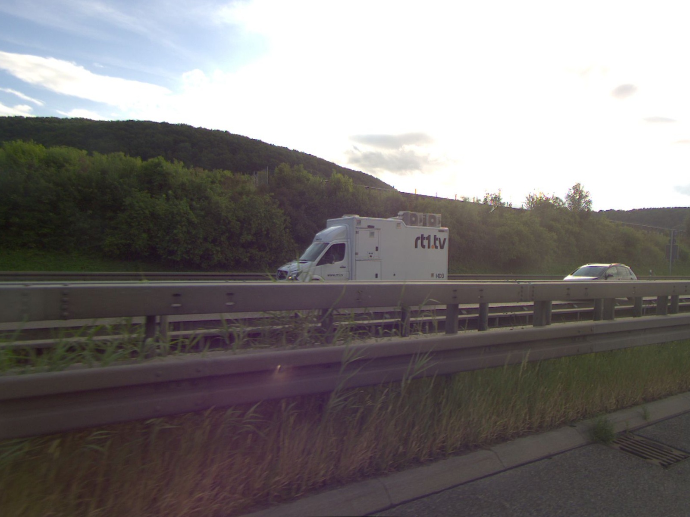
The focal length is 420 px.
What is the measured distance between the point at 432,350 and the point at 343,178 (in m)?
28.0

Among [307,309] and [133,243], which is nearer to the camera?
[307,309]

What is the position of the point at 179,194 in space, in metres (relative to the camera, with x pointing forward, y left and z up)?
(23.78, 9.13, 3.39)

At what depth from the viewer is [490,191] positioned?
44.1 meters

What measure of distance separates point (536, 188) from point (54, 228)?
148ft

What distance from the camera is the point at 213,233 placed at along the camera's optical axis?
2298 cm

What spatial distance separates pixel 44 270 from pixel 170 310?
17545 mm

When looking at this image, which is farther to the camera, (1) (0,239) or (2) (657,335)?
(1) (0,239)

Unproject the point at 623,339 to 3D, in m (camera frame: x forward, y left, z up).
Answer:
(4.81, -3.22, -0.90)

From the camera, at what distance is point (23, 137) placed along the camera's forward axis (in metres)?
21.5

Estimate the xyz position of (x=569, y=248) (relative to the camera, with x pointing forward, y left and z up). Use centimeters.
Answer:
(4206, -2265, 94)

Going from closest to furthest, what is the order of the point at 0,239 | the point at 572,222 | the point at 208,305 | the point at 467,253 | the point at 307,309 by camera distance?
the point at 208,305, the point at 307,309, the point at 467,253, the point at 0,239, the point at 572,222

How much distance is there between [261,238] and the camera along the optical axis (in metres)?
24.3

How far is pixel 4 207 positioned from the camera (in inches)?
778

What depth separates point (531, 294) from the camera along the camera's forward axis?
435 centimetres

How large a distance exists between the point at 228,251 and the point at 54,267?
25.4 feet

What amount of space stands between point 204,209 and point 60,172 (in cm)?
668

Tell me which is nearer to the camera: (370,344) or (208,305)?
(208,305)

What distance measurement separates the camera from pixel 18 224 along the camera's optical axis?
20.4 m

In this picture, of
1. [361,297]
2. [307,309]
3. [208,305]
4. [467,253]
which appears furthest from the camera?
[467,253]

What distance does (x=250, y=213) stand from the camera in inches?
953

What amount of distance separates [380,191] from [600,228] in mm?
32372

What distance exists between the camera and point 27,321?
7.87ft
